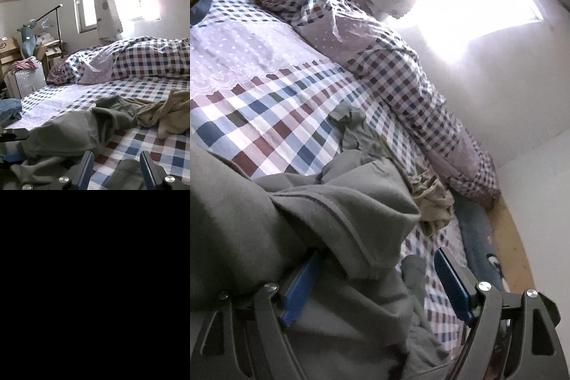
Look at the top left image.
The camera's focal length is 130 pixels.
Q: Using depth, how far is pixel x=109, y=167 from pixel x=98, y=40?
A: Pixel x=109, y=167 and pixel x=98, y=40 are 143.3 cm apart.
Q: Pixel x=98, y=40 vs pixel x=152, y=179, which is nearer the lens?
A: From the camera's viewpoint, the closer of pixel x=98, y=40 and pixel x=152, y=179 is pixel x=152, y=179.
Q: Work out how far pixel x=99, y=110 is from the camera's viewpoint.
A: The range from the camera to pixel x=99, y=110 is 28.4 cm.
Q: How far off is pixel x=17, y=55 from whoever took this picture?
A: The range from the camera to pixel x=17, y=55 is 150.7 cm.
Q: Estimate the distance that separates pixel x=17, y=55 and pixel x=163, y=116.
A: A straight line from pixel x=17, y=55 to pixel x=163, y=116 would be 183.7 cm long.
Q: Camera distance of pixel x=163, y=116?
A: Looking through the camera, pixel x=163, y=116 is about 28.7 cm away.
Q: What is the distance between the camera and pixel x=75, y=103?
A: Relative to the camera, pixel x=75, y=103 sits at a depth of 58.1 cm.
